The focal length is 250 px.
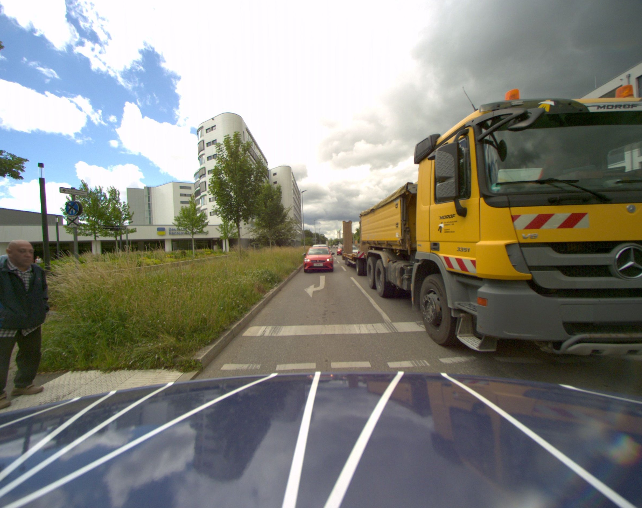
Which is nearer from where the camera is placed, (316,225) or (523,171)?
(523,171)

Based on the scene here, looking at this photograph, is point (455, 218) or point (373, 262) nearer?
point (455, 218)

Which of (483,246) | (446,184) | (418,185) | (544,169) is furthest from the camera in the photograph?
(544,169)

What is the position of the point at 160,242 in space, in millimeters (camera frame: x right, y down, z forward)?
(-34100, -2449, 51395)

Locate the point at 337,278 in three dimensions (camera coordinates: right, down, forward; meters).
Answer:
(0.77, 1.20, 12.10)

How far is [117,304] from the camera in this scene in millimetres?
4018

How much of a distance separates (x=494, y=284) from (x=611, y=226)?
4.09 ft

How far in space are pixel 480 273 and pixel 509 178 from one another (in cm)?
267

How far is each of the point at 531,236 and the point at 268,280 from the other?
744cm

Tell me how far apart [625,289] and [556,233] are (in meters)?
0.93

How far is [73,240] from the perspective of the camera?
36.8m

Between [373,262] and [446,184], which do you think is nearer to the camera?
[446,184]

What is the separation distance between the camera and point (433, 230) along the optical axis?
11.2ft

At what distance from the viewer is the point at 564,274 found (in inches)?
97.0

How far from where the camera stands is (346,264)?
61.4 feet

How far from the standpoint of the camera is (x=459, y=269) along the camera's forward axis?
2859mm

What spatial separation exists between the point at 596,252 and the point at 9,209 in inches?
2654

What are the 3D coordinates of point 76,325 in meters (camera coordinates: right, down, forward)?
(-3.80, 1.10, 3.77)

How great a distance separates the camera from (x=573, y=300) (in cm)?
247

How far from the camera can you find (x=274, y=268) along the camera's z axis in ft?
35.2

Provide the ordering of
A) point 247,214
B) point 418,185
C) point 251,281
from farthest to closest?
point 247,214
point 251,281
point 418,185

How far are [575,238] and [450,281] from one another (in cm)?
121

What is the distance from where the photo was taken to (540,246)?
100.0 inches
